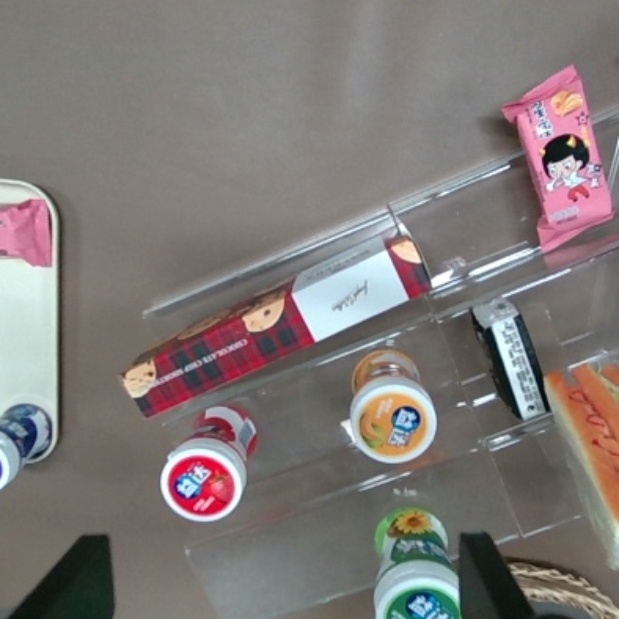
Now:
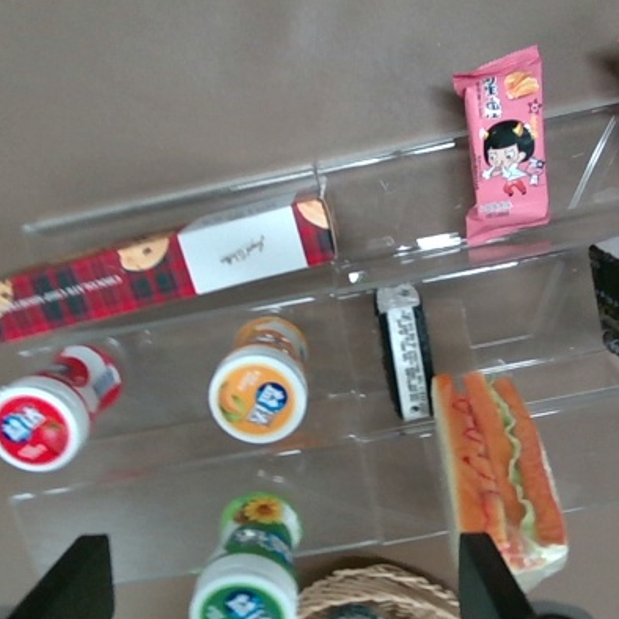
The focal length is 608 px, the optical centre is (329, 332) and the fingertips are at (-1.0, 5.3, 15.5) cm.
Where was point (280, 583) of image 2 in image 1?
[450, 581]
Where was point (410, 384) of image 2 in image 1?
[523, 386]
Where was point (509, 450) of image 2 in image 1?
out of view
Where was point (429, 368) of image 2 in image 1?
[538, 369]
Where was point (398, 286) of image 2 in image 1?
[491, 301]
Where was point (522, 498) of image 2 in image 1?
out of view
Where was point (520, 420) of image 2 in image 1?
out of view
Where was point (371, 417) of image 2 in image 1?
[486, 423]
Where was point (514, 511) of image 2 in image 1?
out of view
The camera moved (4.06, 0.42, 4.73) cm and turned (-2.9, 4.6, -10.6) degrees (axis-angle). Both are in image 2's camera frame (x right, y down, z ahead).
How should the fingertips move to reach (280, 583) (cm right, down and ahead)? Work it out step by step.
Match in image 1: (450, 581)
Lens distortion: small
Without the rotation = (450, 581) rotated by (2.9, -4.6, 10.6) degrees = (355, 557)
Disparity in x = 355 - 280 = 75 px
Pixels from centre = 355 - 329 = 26 px
Depth = (focal length * move right - pixels from centre * move ahead) / disparity = (608 * 4.06 - 26 * 4.73) / 75 = (2468.48 - 122.98) / 75 = 2345.5 / 75 = 31.3 cm
Right of the camera = (x - centre x) * depth / focal length = (280 - 329) * 31.3 / 608 = -2.5 cm
Down from the camera = (y - centre y) * depth / focal length = (583 - 332) * 31.3 / 608 = 12.9 cm
Offset = (right, down, depth) - fingertips = (-2.5, 12.9, 31.3) - (-1.0, 5.3, 15.5) = (-1.5, 7.6, 15.8) cm
Is that point where the fingertips would close? no
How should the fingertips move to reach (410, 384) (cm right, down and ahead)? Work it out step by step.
Match in image 1: (523, 386)
Lens distortion: small
Without the rotation = (523, 386) rotated by (2.9, -4.6, 10.6) degrees = (460, 384)
Disparity in x = 460 - 410 = 50 px
Pixels from centre = 460 - 329 = 131 px
Depth = (focal length * move right - pixels from centre * move ahead) / disparity = (608 * 4.06 - 131 * 4.73) / 50 = (2468.48 - 619.63) / 50 = 1848.85 / 50 = 37.0 cm
Right of the camera = (x - centre x) * depth / focal length = (410 - 329) * 37.0 / 608 = 4.9 cm
Down from the camera = (y - centre y) * depth / focal length = (384 - 332) * 37.0 / 608 = 3.2 cm
Offset = (right, down, depth) - fingertips = (4.9, 3.2, 37.0) - (-1.0, 5.3, 15.5) = (5.9, -2.1, 21.5) cm
Is that point where the fingertips would close? no
